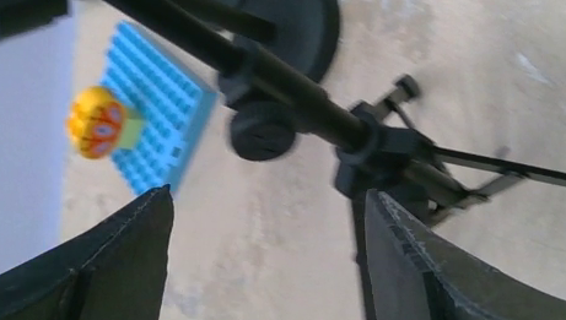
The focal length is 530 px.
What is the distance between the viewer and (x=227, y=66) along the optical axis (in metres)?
0.158

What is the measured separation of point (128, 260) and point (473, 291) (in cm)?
6.6

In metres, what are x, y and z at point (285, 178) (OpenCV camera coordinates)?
(0.002, 0.013, 0.398)

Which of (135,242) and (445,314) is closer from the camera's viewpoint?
(445,314)

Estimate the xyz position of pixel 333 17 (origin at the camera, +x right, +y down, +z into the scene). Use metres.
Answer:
(0.036, -0.102, 0.372)

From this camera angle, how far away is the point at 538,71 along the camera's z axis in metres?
0.273

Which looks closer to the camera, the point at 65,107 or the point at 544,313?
the point at 544,313

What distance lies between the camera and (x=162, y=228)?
137 millimetres

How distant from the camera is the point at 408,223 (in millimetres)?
116

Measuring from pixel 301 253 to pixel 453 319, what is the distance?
311 mm

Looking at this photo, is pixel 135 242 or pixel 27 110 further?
pixel 27 110

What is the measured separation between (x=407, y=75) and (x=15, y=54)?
56.2 cm

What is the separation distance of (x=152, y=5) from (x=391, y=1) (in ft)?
0.788

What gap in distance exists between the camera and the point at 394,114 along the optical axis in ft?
1.085

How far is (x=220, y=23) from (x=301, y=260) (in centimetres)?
17.6

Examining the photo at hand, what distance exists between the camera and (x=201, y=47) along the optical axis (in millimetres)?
152

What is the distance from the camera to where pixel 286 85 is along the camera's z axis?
167 millimetres

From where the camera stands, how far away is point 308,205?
37.9 centimetres

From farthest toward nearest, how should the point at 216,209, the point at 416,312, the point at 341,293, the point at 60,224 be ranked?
1. the point at 60,224
2. the point at 216,209
3. the point at 341,293
4. the point at 416,312

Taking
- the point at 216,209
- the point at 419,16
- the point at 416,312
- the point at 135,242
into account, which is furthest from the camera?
the point at 216,209

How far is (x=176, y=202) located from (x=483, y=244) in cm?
29.6

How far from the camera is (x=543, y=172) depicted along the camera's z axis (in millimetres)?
258

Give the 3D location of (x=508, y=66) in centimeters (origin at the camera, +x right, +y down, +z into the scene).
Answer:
(12.5, -5.2, 28.5)
